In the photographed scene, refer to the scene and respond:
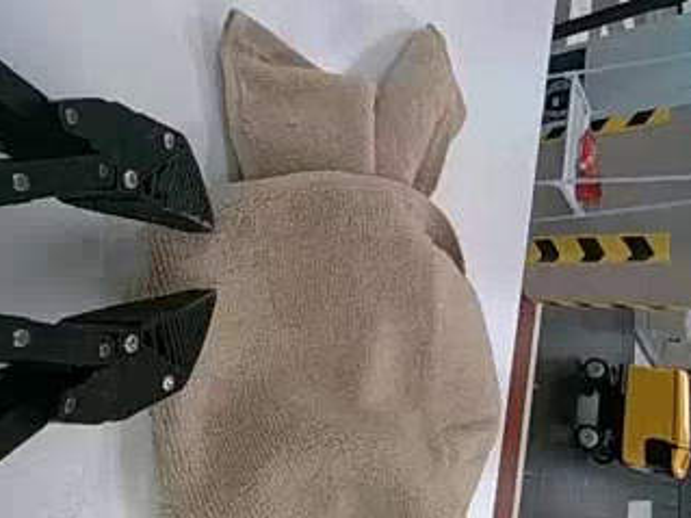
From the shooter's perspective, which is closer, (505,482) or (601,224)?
(601,224)

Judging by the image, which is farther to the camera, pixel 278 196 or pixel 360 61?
pixel 360 61

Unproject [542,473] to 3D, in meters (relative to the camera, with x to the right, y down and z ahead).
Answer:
(1.290, 1.405, 2.987)

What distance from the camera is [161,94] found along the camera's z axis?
0.233m

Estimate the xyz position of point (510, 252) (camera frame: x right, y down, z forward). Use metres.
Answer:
(0.184, -0.007, 0.515)

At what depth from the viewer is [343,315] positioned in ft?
0.777

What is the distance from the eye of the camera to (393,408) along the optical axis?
24.8 cm

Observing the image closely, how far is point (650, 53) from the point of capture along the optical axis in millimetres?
2121

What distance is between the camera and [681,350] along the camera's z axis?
21.693 ft

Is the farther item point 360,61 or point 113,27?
point 360,61

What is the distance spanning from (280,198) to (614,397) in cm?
411.0

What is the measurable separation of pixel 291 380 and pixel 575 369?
12.925 feet

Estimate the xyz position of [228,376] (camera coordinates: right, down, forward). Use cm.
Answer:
(-5.4, 5.5, 22.3)

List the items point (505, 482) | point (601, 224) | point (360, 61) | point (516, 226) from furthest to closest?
point (505, 482), point (601, 224), point (516, 226), point (360, 61)

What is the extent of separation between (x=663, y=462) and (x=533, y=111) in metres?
3.587

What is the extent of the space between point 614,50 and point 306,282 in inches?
104.75

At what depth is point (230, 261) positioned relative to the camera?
8.84 inches

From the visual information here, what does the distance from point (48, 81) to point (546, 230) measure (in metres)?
2.185

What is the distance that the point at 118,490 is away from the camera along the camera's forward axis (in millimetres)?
213

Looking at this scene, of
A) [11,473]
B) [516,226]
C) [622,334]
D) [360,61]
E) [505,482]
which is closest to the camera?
[11,473]

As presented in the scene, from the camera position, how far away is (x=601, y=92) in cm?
219.0

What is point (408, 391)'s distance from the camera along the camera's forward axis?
0.833 ft

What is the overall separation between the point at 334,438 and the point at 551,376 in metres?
3.353
